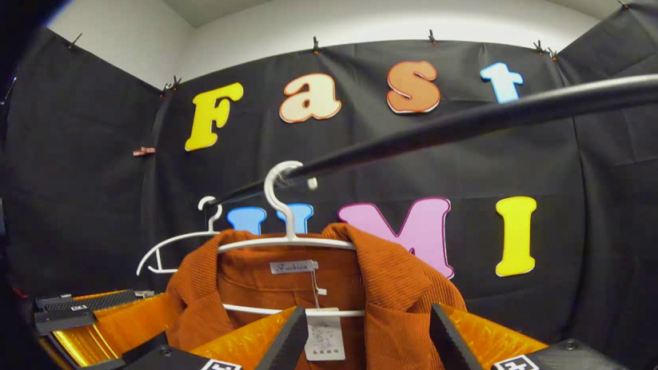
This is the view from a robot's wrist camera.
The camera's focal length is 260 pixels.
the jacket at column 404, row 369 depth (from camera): 7.2 inches
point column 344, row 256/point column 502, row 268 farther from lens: point column 502, row 268
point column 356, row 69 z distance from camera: 34.9 inches
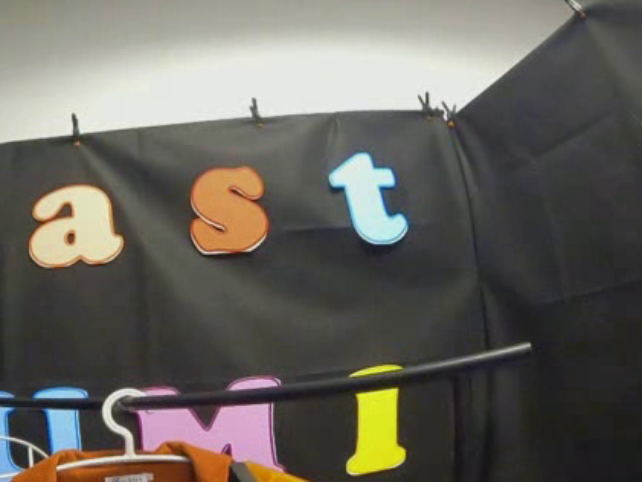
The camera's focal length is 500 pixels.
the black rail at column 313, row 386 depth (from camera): 17.0 inches
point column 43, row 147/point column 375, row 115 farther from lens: point column 375, row 115
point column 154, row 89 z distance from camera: 61.9 inches
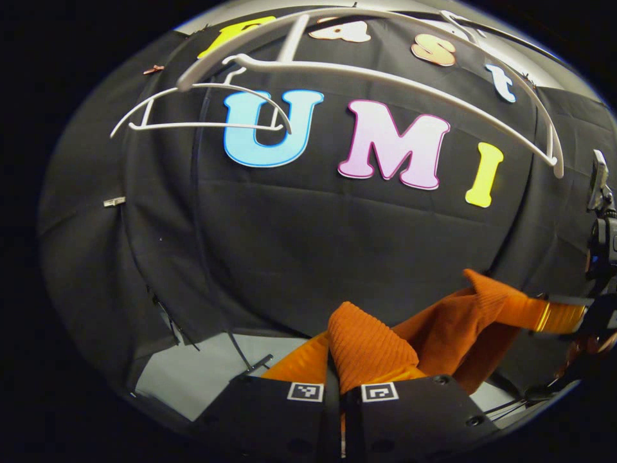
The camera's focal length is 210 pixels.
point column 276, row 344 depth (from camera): 40.5 inches
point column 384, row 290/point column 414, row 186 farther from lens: point column 384, row 290
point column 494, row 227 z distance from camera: 23.4 inches
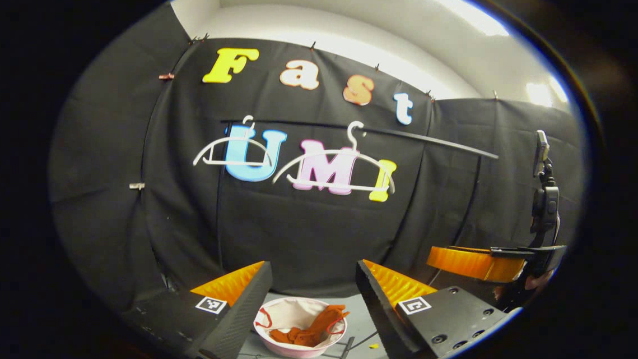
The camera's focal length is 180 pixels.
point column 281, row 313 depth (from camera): 24.7 inches
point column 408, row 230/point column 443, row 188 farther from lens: point column 408, row 230
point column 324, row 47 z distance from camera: 37.2 inches
